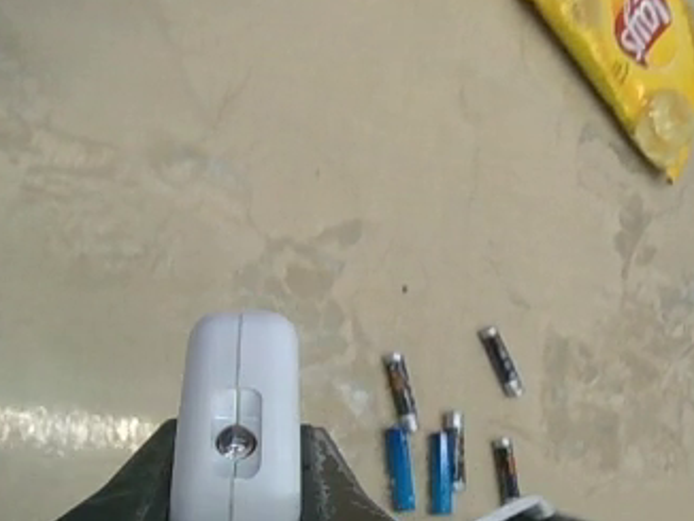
the depth at the spot at x=614, y=115?
=> The distance from the camera to the spot at x=614, y=115 comes out to 62.9 cm.
how far away is the spot at x=194, y=107 from the spot at x=188, y=426
=> The straight-line distance between the spot at x=188, y=426 and the spot at x=194, y=107 is 32.7 cm.
Estimate the camera's range to the spot at x=194, y=107.
=> The spot at x=194, y=107 appears at a camera distance of 41.6 cm.
Give me the depth of the spot at x=314, y=505.
=> The camera sees the spot at x=314, y=505 at a depth of 10.2 cm.
What's the distance from my viewpoint to the spot at x=67, y=228?
=> The distance from the camera to the spot at x=67, y=228 comes out to 35.9 cm.
How far away does the spot at x=188, y=426 sit from the point where this was shot?
=> Along the camera's viewing axis, the spot at x=188, y=426 is 10.9 cm out.
what is distance of the spot at x=590, y=430 to the camera
=> Along the camera's viewing axis, the spot at x=590, y=430 is 52.3 cm out.
The spot at x=599, y=519 is how far from the camera?
=> Along the camera's viewing axis, the spot at x=599, y=519 is 50.5 cm out.
